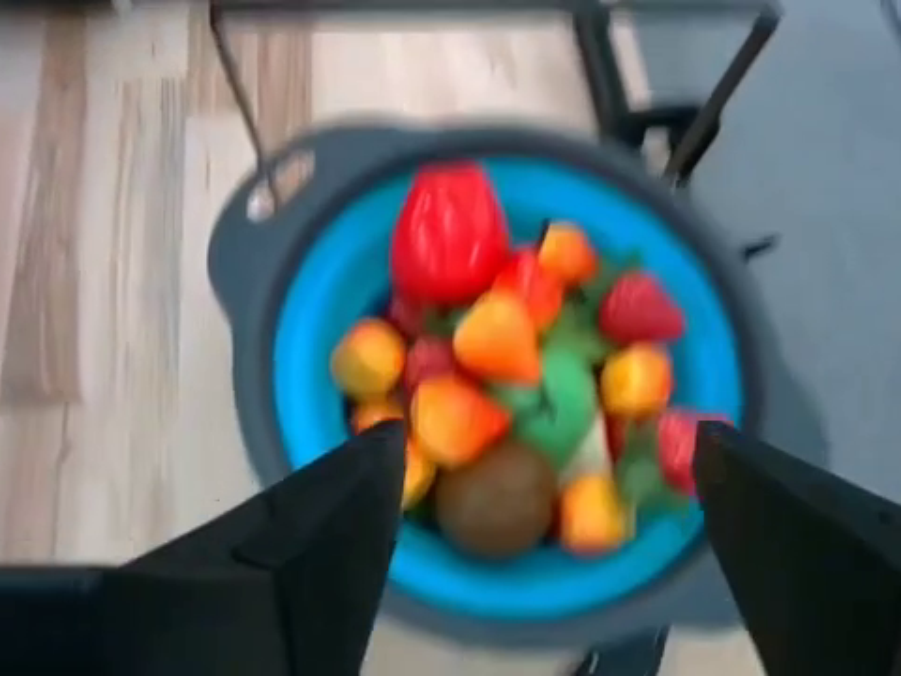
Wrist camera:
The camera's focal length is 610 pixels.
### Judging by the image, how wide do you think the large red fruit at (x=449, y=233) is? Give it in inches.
1.8 in or so.

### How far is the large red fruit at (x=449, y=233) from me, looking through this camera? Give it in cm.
I'd estimate 24.5 cm.

